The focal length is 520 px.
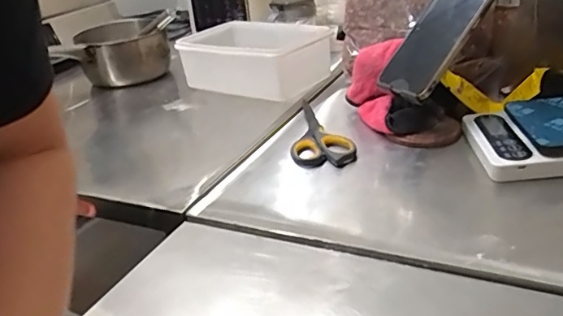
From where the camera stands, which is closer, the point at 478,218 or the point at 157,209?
the point at 478,218

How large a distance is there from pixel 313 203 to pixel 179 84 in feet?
1.816

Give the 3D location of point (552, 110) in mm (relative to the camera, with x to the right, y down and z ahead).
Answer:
(299, -52, 552)

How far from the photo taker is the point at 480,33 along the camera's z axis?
713 mm

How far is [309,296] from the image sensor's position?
403 mm

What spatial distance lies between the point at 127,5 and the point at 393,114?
0.971m

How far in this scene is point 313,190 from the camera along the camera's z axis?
0.555 metres

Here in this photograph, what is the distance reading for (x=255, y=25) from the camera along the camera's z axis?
89.8 centimetres

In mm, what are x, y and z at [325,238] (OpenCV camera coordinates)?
(39, 71, 460)

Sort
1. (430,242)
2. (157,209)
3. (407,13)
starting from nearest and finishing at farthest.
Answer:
1. (430,242)
2. (157,209)
3. (407,13)

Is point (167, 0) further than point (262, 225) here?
Yes

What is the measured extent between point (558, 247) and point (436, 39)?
0.279 meters

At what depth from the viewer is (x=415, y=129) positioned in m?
0.616

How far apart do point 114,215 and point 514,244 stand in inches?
15.60

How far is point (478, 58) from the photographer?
2.307ft

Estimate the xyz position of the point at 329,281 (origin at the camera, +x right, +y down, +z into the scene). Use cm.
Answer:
(3.9, 9.9, 41.8)

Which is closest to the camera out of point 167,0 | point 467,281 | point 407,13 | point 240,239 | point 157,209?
point 467,281

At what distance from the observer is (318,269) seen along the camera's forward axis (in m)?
0.434

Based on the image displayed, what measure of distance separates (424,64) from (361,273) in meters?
0.275

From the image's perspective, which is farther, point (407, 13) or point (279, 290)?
point (407, 13)

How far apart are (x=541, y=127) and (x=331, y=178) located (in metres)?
0.230

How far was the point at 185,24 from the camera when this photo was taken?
1.268 meters

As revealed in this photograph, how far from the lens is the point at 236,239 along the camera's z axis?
1.596ft
